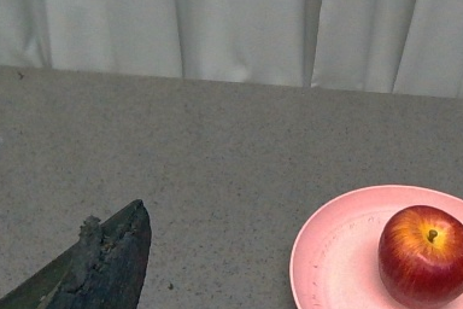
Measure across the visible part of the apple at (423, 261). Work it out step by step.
Actual size ≈ 8.2 cm
Opposite edges: (403, 303), (447, 214)
Size in the image = sqrt((447 - 403)^2 + (303 - 214)^2) = 99 px
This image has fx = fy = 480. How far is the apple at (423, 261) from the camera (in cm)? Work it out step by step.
Distance = focal length * actual size / size in the image = 480 * 8.2 / 99 = 39.8 cm
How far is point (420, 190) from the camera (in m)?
0.506
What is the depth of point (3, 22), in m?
0.714
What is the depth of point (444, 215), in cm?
40.6
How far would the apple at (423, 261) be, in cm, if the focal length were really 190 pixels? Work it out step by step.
Distance = focal length * actual size / size in the image = 190 * 8.2 / 99 = 15.7 cm
